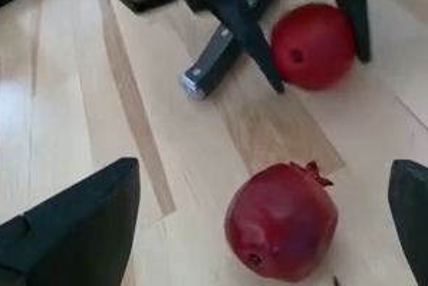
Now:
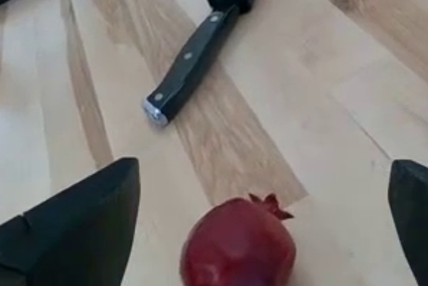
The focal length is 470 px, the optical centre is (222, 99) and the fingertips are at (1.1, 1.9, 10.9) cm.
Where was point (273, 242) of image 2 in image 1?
[316, 205]
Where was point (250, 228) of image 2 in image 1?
[293, 192]
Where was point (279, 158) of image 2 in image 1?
[317, 130]
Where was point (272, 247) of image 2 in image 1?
[315, 210]
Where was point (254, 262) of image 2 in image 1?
[299, 222]
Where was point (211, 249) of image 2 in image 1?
[257, 210]
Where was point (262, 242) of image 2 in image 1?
[305, 205]
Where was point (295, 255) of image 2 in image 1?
[337, 218]
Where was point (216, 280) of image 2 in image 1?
[261, 239]
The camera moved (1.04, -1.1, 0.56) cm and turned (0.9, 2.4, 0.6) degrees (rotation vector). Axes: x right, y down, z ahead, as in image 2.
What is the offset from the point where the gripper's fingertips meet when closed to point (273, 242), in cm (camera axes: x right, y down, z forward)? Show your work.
Same point in image 1: (316, 205)
Lens distortion: small
Corrected for the turn = (316, 205) rotated by (-0.9, -2.4, -0.6) degrees = (297, 211)
Shift in y = 211 - 242 = -31 px
Pixels from centre = 211 - 99 = 112 px
Depth = (focal length · move down - pixels from centre · move ahead) / shift = (470 · (-1.1) - 112 · 0.56) / (-31) = (-517 - 62.72) / (-31) = -579.72 / (-31) = 18.7 cm
Right of the camera = (x - centre x) · depth / focal length = (273 - 222) · 18.7 / 470 = 2.0 cm
Down from the camera = (y - centre y) · depth / focal length = (242 - 99) · 18.7 / 470 = 5.7 cm
Offset = (right, down, depth) - fingertips = (2.0, 5.7, 18.7) - (1.1, 1.9, 10.9) = (0.9, 3.8, 7.8) cm
Is that point where the fingertips would close? no
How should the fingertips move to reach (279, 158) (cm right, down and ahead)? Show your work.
Same point in image 1: (317, 130)
Lens distortion: small
Corrected for the turn = (317, 130) rotated by (-0.9, -2.4, -0.6) degrees = (297, 136)
Shift in y = 136 - 158 = -22 px
Pixels from centre = 136 - 99 = 37 px
Depth = (focal length · move down - pixels from centre · move ahead) / shift = (470 · (-1.1) - 37 · 0.56) / (-22) = (-517 - 20.72) / (-22) = -537.72 / (-22) = 24.4 cm
Right of the camera = (x - centre x) · depth / focal length = (279 - 222) · 24.4 / 470 = 3.0 cm
Down from the camera = (y - centre y) · depth / focal length = (158 - 99) · 24.4 / 470 = 3.1 cm
Offset = (right, down, depth) - fingertips = (3.0, 3.1, 24.4) - (1.1, 1.9, 10.9) = (1.9, 1.2, 13.5) cm
Is that point where the fingertips would close? no
